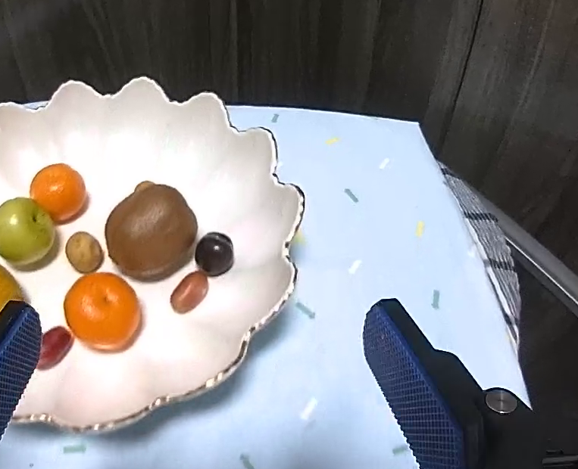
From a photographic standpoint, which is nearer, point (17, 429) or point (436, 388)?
point (436, 388)

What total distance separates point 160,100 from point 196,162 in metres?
0.060

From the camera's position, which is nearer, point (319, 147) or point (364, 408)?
point (364, 408)

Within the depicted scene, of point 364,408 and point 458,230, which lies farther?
point 458,230

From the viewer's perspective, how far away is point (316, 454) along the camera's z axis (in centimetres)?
25.1

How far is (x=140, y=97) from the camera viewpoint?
0.354m

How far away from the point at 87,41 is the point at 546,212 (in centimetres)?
57.2

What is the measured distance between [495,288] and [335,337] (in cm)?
13.3

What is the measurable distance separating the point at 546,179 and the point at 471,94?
108 mm

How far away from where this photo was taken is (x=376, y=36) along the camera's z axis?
1.542ft

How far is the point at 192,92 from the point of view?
704 mm

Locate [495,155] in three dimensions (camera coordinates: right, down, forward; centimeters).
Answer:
(20.6, -7.0, 42.4)

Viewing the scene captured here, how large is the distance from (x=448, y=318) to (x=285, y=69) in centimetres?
44.4

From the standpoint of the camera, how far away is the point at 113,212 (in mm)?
291

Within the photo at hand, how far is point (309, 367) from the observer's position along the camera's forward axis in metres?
0.286

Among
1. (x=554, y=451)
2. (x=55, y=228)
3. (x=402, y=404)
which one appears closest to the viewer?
(x=554, y=451)

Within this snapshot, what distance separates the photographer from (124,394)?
24.5 cm

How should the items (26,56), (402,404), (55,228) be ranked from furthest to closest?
(26,56) > (55,228) > (402,404)

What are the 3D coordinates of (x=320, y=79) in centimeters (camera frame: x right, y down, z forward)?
(4.5, -19.8, 57.8)

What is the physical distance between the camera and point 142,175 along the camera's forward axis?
14.22 inches

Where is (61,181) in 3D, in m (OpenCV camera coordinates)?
(-0.167, -0.037, 0.313)

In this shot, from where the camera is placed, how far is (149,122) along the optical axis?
35.7 cm

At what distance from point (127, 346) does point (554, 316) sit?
16.58 inches
